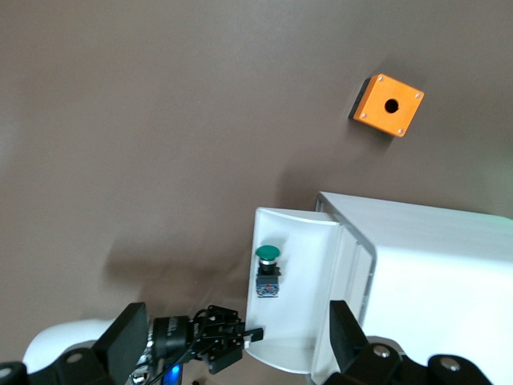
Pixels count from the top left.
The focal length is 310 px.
The gripper's vertical error to the orange box near (387,103), expressed in its own frame, is 162 millimeters up.
The green-capped button near (268,253) lies to the gripper's right.
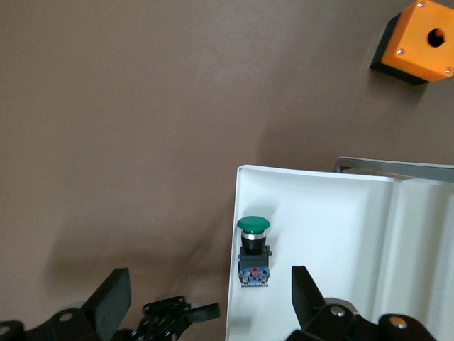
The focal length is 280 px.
The green-capped button near (252,224) lies to the gripper's right.
